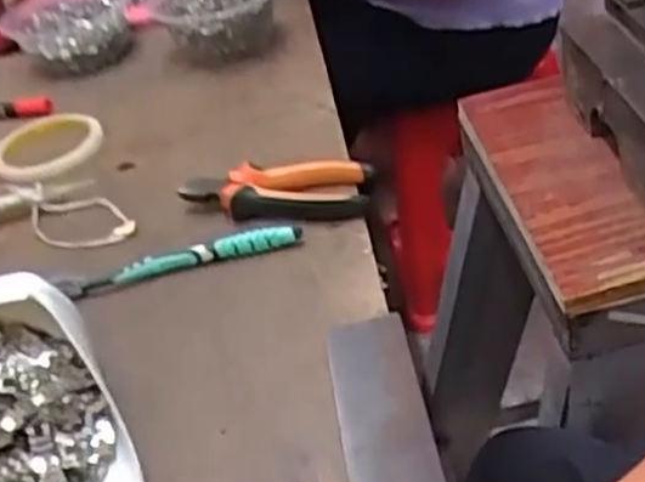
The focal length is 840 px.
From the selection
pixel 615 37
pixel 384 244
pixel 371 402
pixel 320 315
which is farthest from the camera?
pixel 384 244

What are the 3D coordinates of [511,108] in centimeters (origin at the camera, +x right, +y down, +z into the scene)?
(17.9, -12.5, 77.2)

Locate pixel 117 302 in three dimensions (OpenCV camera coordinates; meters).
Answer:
(-0.140, 0.042, 0.614)

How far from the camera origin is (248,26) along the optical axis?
0.880 m

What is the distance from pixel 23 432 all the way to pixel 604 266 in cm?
38.5

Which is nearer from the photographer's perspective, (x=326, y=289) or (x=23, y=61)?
(x=326, y=289)

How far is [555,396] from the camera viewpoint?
653mm

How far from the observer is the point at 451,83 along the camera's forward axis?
4.174 ft

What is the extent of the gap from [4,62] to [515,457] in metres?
0.716

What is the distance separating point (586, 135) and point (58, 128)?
1.604ft

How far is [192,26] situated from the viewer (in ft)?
2.890

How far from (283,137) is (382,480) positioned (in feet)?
1.276

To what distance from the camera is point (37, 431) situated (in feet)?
1.597

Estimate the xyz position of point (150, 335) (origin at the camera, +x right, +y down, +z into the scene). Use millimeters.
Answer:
(-109, 60, 568)

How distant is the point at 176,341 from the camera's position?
561 millimetres

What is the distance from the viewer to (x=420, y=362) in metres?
1.381

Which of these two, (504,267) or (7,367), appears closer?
(7,367)

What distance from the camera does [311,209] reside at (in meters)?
0.634

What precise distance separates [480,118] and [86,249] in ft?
1.196

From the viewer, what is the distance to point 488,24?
120.3 cm

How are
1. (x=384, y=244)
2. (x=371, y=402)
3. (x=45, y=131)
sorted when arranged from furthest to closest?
(x=384, y=244) > (x=45, y=131) > (x=371, y=402)

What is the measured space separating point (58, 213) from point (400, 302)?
2.880ft

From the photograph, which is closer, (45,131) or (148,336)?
(148,336)
